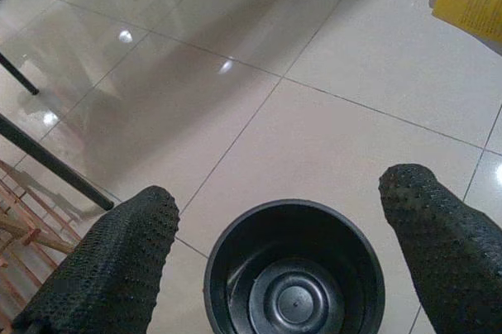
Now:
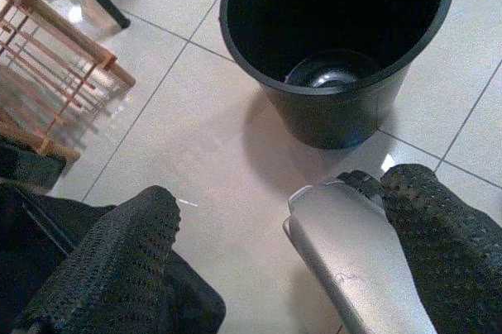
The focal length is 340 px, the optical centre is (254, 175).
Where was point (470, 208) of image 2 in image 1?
on the gripper
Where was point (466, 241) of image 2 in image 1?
on the gripper
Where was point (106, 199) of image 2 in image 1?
out of view
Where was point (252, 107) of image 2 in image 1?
hidden
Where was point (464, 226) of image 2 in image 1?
on the gripper
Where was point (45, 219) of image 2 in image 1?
out of view
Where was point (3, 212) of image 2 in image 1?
out of view
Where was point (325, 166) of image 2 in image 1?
out of view
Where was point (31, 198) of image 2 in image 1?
out of view
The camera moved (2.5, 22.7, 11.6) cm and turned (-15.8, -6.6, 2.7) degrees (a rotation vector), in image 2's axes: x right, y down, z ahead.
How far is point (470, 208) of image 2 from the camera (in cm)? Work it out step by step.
Match in image 1: it moves with the camera, so can't triangulate
Estimated depth: about 7.4 cm
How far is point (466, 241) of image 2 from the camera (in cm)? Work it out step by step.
Match in image 1: it moves with the camera, so can't triangulate
Estimated depth: about 6.5 cm
